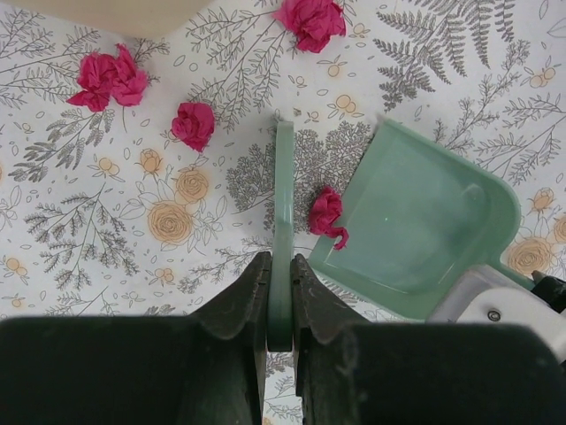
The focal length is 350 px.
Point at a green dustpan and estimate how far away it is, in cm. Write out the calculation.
Pixel: (424, 222)
Opposite edges: (398, 314), (474, 166)
Size in the image = sqrt((474 - 398)**2 + (314 - 166)**2) = 166 px
True size ~ 14.2 cm
Depth = focal length * true size / size in the image = 350 * 14.2 / 166 = 29.9 cm
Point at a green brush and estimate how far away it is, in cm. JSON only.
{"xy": [283, 195], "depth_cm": 15.9}
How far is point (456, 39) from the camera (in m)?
0.255
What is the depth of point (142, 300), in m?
0.329
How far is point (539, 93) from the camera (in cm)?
26.7
